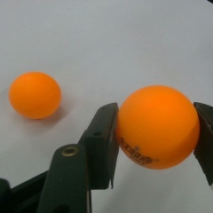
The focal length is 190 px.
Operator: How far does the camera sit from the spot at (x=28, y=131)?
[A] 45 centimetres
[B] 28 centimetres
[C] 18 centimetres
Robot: C
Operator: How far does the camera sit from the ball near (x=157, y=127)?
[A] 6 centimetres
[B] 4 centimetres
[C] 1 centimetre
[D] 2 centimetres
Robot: A
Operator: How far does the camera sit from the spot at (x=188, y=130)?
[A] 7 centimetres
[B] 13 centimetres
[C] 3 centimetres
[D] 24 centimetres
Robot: A
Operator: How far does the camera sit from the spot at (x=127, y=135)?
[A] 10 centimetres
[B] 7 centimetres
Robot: B
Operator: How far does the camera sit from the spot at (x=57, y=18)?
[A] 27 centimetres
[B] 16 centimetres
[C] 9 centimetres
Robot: A
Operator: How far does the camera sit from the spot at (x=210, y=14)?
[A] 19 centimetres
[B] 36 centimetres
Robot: B
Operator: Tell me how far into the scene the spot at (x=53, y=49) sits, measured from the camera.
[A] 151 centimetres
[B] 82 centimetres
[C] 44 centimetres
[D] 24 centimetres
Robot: D
